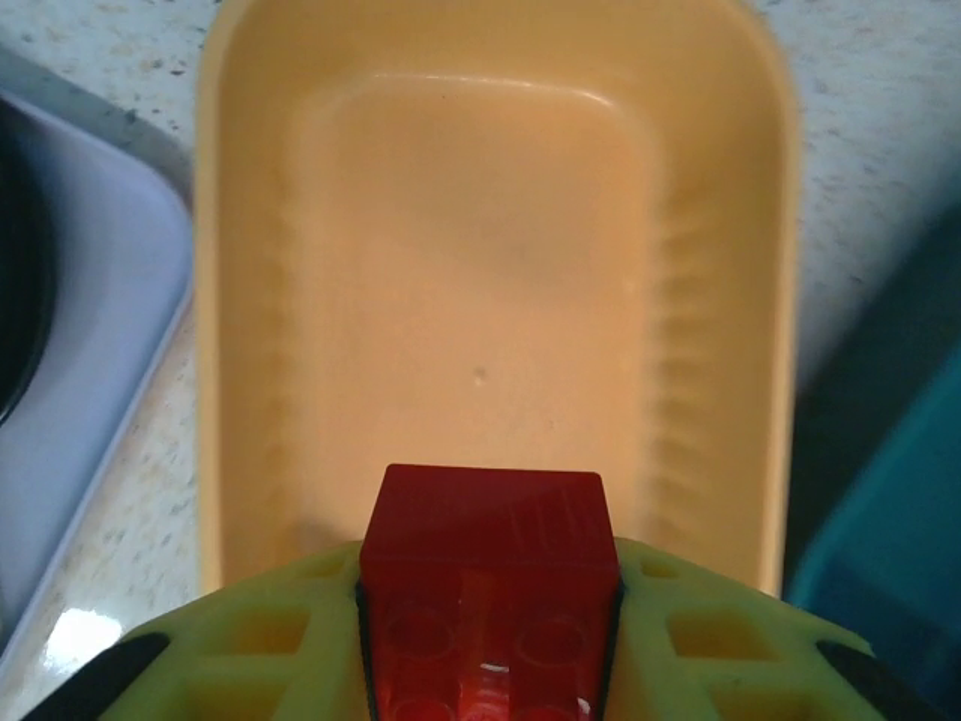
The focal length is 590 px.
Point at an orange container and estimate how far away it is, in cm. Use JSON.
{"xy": [496, 224], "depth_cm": 21.6}
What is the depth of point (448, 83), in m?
0.208
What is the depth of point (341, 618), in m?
0.063
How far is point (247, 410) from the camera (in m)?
0.173
